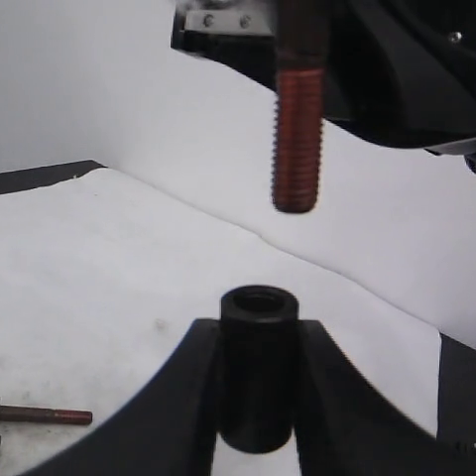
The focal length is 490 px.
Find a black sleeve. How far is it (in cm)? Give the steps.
Pixel: (258, 362)
Endpoints: (260, 285), (260, 453)
Span in the image = 453 - 285 = 168 px
Physical span ≈ 3.7 cm
Depth = focal length × physical span / span in the image = 490 × 3.7 / 168 = 10.8 cm
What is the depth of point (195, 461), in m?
0.080
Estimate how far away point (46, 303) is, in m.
0.483
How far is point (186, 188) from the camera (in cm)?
78.8
